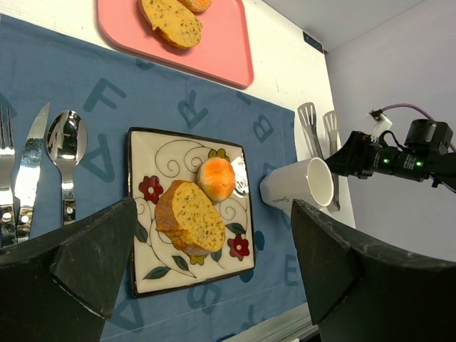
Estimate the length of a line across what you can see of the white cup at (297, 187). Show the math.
True size ≈ 12.5 cm
Edge pixels: (262, 197), (331, 178)
Size in pixels = √((331 - 262)² + (197 - 178)²) = 72 px
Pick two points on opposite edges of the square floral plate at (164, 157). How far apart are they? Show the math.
True size ≈ 21.2 cm
Edge pixels: (188, 135), (193, 284)
Size in pixels = √((193 - 188)² + (284 - 135)²) = 149 px
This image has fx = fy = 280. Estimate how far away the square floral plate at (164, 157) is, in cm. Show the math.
Depth = focal length × true size / size in pixels = 280 × 21.2 / 149 = 39.8 cm
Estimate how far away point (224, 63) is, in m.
0.531
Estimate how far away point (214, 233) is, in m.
0.400
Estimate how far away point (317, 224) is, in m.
0.109
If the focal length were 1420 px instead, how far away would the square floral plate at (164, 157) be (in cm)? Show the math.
Depth = focal length × true size / size in pixels = 1420 × 21.2 / 149 = 202.0 cm
